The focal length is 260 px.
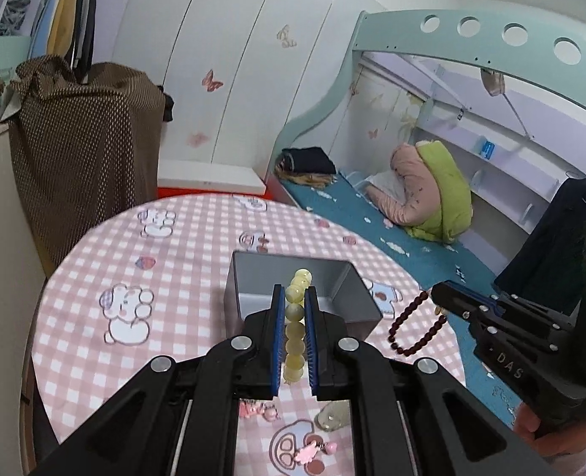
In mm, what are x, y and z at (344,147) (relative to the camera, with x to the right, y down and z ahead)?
(372, -654, 1784)

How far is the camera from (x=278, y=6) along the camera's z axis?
3.401 feet

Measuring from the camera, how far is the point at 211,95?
125.7 centimetres

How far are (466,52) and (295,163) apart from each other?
108.7 centimetres

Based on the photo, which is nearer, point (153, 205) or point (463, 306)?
point (463, 306)

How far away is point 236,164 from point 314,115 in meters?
0.602

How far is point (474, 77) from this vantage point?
53.17 inches

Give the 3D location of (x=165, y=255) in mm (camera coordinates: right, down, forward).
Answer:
(-169, 24, 314)

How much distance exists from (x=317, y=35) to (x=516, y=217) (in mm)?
1685

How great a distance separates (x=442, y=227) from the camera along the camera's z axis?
136.3cm

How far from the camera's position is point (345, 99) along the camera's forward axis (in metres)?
1.555

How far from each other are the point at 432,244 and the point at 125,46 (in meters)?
2.100

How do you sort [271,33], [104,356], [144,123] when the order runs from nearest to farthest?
[104,356], [144,123], [271,33]

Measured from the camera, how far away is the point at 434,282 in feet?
3.432

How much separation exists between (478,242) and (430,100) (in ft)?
4.021

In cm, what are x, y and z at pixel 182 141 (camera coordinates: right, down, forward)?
(-65.4, -56.1, 134.8)

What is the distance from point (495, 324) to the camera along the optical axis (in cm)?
11.8

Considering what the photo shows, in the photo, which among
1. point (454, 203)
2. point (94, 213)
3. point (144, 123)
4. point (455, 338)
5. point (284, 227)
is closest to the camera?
point (455, 338)

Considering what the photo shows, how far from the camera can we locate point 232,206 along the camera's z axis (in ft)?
1.560

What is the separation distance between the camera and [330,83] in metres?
1.456

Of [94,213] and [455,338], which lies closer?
[455,338]

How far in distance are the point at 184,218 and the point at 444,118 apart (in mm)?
2114

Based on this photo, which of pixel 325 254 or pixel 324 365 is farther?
pixel 325 254
